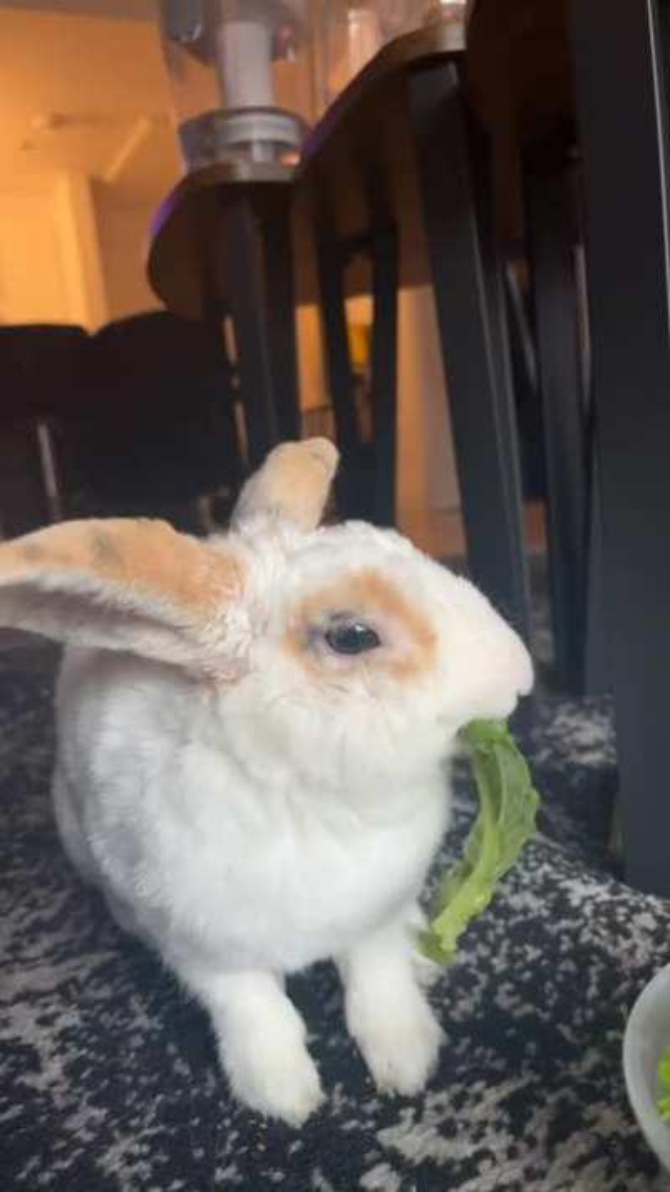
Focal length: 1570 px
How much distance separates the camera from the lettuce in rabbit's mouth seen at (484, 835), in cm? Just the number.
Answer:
57.5
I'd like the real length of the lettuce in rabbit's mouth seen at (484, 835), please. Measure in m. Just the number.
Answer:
0.090
